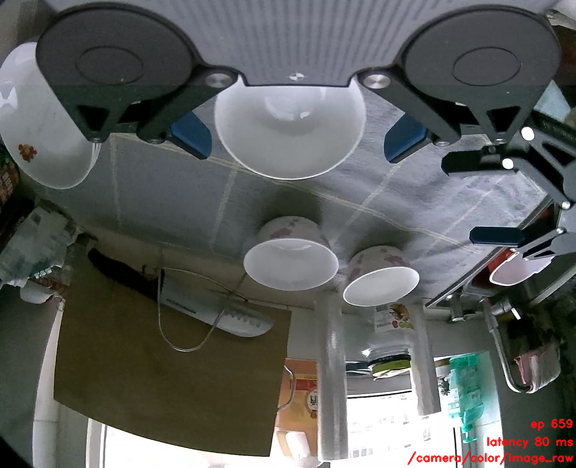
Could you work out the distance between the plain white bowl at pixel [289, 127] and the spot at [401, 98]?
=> 168 millimetres.
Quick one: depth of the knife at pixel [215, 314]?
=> 350 millimetres.
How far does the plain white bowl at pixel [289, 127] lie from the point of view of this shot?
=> 218 millimetres.
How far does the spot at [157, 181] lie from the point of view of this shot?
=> 283 millimetres.
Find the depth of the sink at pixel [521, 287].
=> 608 millimetres.
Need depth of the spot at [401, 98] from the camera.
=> 62 millimetres.
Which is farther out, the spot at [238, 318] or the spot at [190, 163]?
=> The spot at [238, 318].
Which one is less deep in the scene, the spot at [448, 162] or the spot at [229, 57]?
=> The spot at [229, 57].
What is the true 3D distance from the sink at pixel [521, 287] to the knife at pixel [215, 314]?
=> 870 millimetres.
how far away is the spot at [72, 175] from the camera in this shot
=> 221 millimetres.
